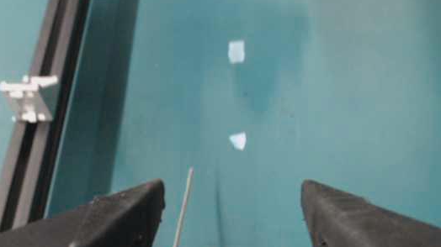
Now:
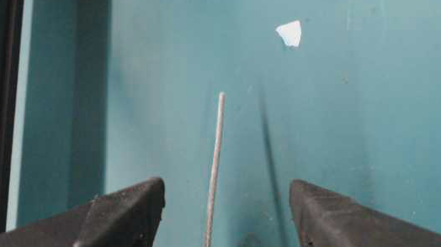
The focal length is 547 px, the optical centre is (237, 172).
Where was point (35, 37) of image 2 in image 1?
[69, 129]
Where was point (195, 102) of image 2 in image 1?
[173, 178]
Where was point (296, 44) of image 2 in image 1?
[242, 147]
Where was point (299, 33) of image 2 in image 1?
[244, 140]
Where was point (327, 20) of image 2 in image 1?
[263, 134]
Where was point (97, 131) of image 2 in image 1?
[104, 191]
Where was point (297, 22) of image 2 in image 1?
[244, 134]
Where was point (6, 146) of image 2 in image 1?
[47, 190]
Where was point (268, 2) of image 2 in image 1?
[226, 121]
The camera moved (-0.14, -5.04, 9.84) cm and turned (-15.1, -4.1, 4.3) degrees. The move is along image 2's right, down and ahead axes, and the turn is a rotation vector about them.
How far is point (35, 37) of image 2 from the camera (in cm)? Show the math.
Same point in image 1: (69, 129)
Lens distortion: small
With the camera's turn undone = (69, 129) rotated by (15.1, 4.1, -4.3) degrees = (95, -8)
Shift in x = 95 - 35 = 60 px
Pixels from centre = 95 - 237 = -142 px
Depth = (focal length * move right - pixels from centre * move ahead) / shift = (547 * (-0.14) - (-142) * 9.84) / 60 = (-76.58 - (-1397.28)) / 60 = 1320.7 / 60 = 22.0 cm
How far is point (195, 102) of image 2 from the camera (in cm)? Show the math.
Same point in image 1: (173, 178)
Lens distortion: small
With the camera's turn undone = (173, 178) rotated by (15.1, 4.1, -4.3) degrees = (206, 35)
Shift in y = 35 - 102 = -67 px
Pixels from centre = 35 - 172 = -137 px
Depth = (focal length * move down - pixels from centre * move ahead) / shift = (547 * (-5.04) - (-137) * 9.84) / (-67) = (-2756.88 - (-1348.08)) / (-67) = -1408.8 / (-67) = 21.0 cm
